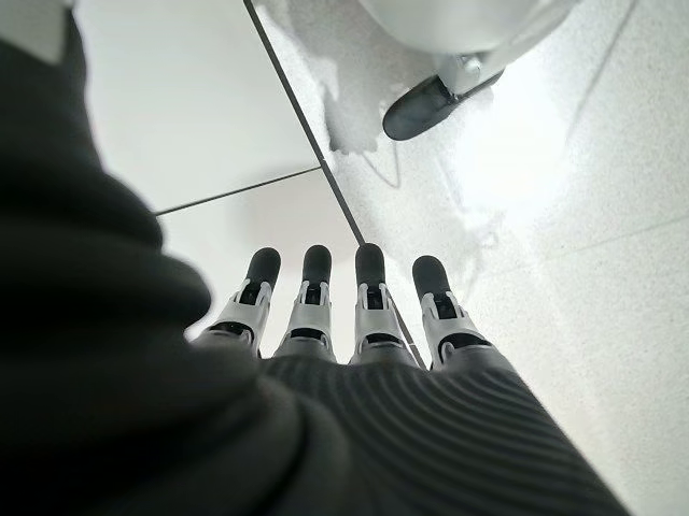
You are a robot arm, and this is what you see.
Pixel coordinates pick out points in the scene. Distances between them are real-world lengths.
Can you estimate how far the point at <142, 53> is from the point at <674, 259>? Approx. 69.8 cm
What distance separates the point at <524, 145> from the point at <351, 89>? Approx. 27.6 cm
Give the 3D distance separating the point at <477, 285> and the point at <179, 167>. Approx. 50.6 cm
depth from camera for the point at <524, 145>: Approx. 46.7 cm
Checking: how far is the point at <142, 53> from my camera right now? Approx. 26.1 cm
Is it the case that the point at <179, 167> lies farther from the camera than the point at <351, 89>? No
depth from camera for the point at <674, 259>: Approx. 44.3 cm
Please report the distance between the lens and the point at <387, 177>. Approx. 54.8 cm
